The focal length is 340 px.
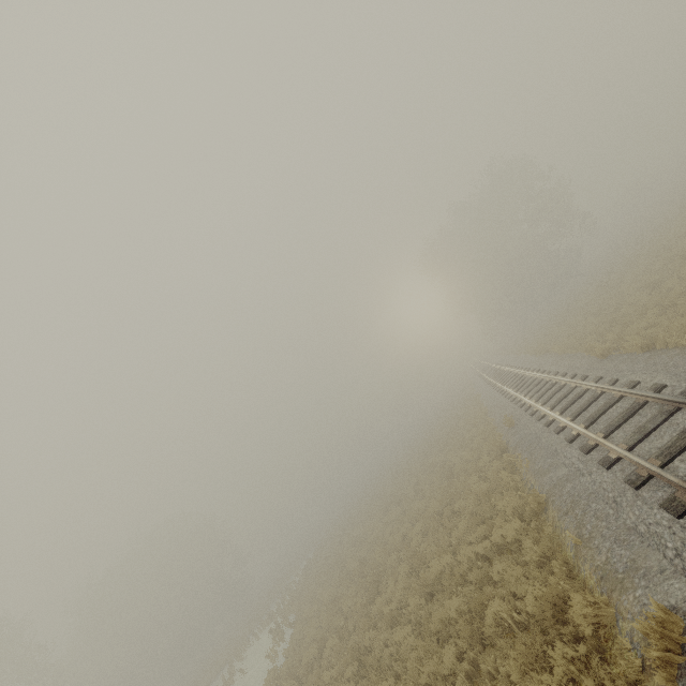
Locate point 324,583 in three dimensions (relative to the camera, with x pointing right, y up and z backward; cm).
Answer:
(-125, -1607, -2291)

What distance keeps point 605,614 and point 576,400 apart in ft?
26.9

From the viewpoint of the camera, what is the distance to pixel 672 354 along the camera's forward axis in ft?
31.9

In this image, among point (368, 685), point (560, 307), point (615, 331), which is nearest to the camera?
point (368, 685)

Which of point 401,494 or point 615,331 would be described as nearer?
point 615,331

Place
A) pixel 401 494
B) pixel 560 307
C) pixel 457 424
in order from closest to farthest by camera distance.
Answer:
pixel 401 494 < pixel 457 424 < pixel 560 307

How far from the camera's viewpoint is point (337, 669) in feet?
36.3

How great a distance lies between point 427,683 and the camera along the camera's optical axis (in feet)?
24.8

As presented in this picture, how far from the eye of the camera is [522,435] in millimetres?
14109

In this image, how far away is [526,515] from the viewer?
962cm

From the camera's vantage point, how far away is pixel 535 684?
16.4 feet

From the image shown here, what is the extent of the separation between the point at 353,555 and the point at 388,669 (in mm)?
14903

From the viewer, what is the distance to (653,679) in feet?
13.9

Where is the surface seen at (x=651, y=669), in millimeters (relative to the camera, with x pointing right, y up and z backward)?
(3853, -4081, -4289)

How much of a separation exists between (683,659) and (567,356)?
16.7 m

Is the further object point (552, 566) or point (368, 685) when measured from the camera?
point (368, 685)

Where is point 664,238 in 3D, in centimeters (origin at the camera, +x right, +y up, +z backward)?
(2100, 684, -2244)

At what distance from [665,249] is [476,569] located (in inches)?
858

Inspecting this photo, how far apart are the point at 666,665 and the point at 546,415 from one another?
33.4 feet

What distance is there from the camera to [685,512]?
517cm

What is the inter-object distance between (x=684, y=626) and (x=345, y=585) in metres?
17.0

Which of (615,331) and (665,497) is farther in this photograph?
(615,331)
